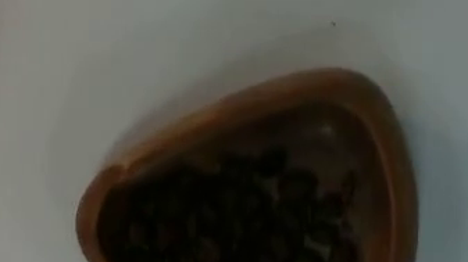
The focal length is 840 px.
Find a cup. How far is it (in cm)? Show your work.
Location: (393, 204)
Edges: (78, 205), (417, 205)
Apparent size = 417 - 78 = 339 px
True size ~ 9.5 cm
Depth = focal length * true size / apparent size = 840 * 9.5 / 339 = 23.5 cm
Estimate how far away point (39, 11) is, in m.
0.248
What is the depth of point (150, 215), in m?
0.244
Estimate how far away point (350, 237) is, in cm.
24.5
